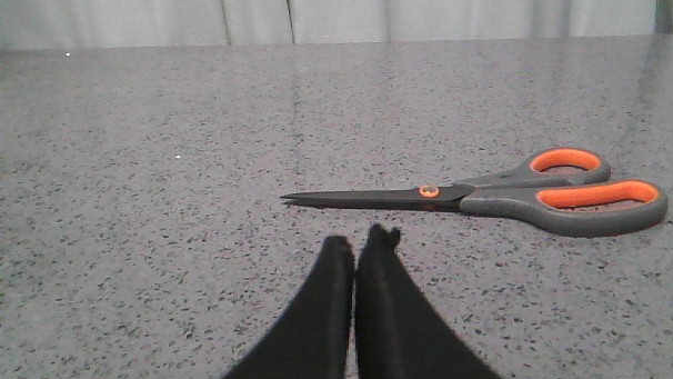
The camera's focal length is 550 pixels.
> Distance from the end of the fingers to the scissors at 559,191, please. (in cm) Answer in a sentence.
Measured at the fingertips, my distance to the scissors at 559,191 is 20.8 cm.
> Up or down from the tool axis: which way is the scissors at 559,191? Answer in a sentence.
In the gripper's frame, the vertical direction toward the scissors at 559,191 is down.
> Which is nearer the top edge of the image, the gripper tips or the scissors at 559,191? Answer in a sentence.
The scissors at 559,191 is nearer the top of the image than the gripper tips.
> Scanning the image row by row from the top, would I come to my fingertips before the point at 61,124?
No.
